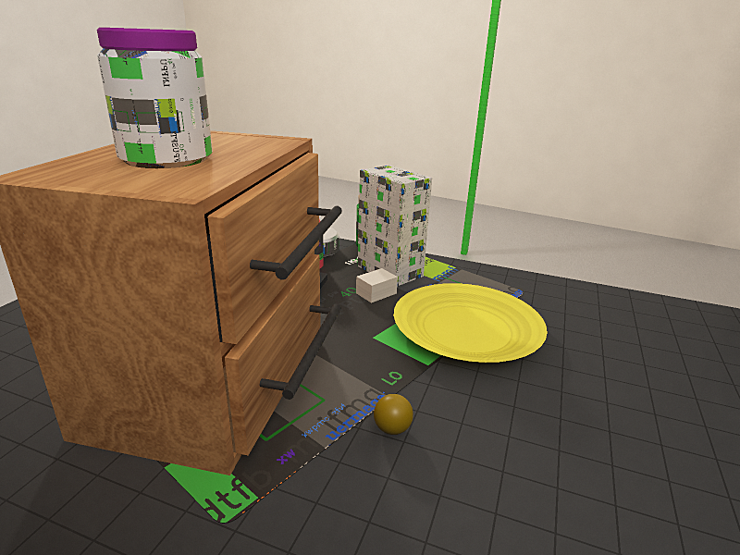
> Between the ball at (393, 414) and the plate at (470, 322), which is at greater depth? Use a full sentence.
From the camera's viewpoint, the farther of the ball at (393, 414) and the plate at (470, 322) is the plate.
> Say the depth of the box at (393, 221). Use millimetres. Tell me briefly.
The box at (393, 221) sits 747 mm from the camera.
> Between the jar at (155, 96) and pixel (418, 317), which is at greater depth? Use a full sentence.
Of the jar at (155, 96) and pixel (418, 317), the more remote from the camera is pixel (418, 317).
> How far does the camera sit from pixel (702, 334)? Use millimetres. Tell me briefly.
The depth of pixel (702, 334) is 689 mm.
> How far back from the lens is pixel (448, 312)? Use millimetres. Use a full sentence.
From the viewpoint of this photo, pixel (448, 312) is 712 mm away.
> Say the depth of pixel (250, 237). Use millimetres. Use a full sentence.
In this image, the depth of pixel (250, 237) is roughly 395 mm.
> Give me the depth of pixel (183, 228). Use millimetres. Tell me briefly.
From the lens, pixel (183, 228) is about 340 mm away.
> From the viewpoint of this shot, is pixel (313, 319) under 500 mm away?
no
